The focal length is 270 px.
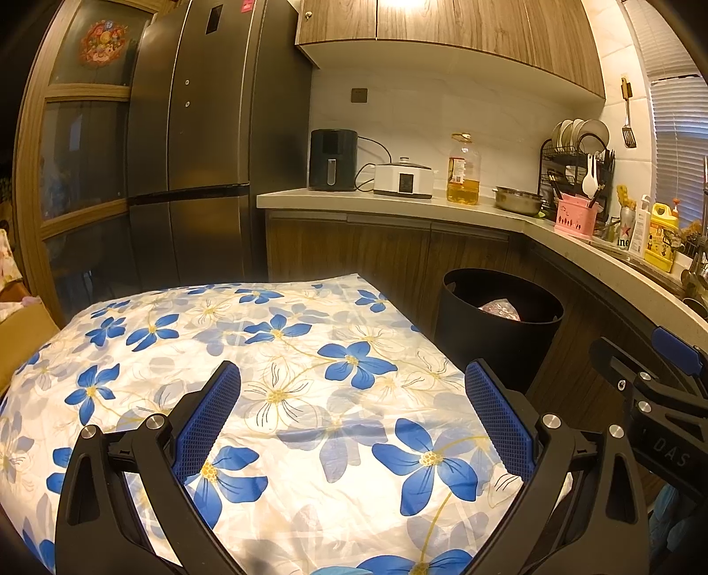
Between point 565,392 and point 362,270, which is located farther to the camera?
point 362,270

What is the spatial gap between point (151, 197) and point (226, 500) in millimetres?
1200

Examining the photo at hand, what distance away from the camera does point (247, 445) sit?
0.21 meters

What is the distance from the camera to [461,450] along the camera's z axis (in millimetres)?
218

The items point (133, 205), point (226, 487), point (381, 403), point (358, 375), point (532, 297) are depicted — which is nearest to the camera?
point (226, 487)

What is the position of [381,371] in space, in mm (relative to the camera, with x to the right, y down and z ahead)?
(37, 103, 331)

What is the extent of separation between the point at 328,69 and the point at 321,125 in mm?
364

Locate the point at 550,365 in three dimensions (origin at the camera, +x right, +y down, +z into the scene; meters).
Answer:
(0.544, 0.209, 0.582)

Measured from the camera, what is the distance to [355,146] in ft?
3.91

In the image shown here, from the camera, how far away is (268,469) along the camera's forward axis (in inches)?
7.71

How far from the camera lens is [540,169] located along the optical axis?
115.5 cm

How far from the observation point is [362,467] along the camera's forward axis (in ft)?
0.68

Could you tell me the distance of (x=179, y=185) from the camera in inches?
33.28

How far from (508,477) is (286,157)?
131.7 centimetres

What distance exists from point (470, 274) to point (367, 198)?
509 mm

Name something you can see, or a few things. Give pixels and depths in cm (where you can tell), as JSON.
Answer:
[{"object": "flowered tablecloth", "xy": [265, 354], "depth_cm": 33.9}, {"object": "wrapper", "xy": [502, 310]}]

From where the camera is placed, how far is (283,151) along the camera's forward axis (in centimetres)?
108.8

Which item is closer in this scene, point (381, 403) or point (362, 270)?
point (381, 403)
